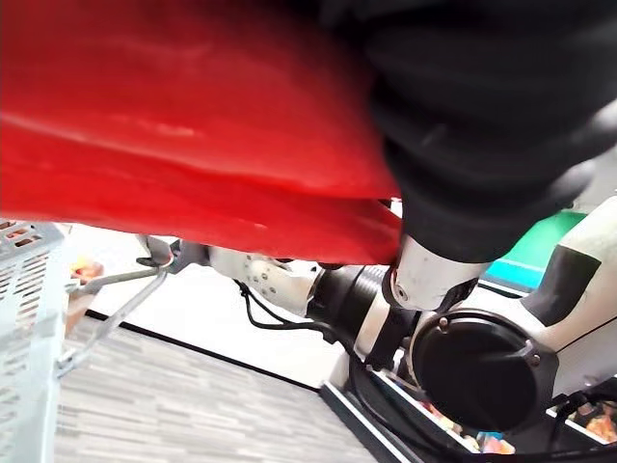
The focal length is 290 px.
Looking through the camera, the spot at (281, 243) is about 9.7 cm away.
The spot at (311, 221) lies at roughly 9.5 cm from the camera.
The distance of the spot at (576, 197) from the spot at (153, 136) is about 9.2 cm.
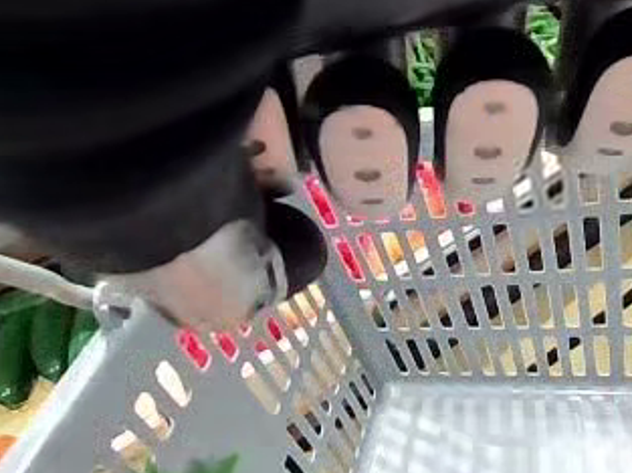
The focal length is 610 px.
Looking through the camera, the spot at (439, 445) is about 36.3 cm away.
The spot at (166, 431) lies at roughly 25.5 cm from the camera.
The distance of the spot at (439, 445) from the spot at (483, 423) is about 3.0 cm.
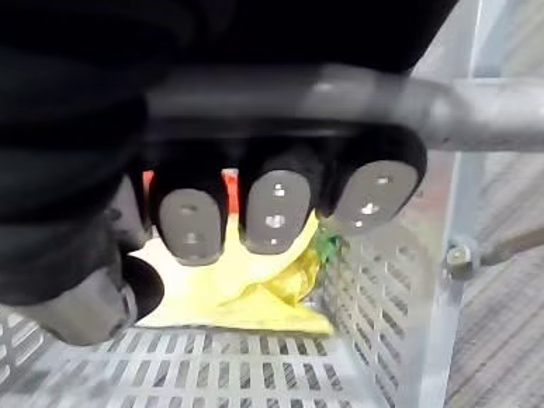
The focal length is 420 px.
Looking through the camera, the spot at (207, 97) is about 7.8 cm away.
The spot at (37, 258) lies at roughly 6.1 cm from the camera.
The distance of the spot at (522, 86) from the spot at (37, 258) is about 8.6 cm.
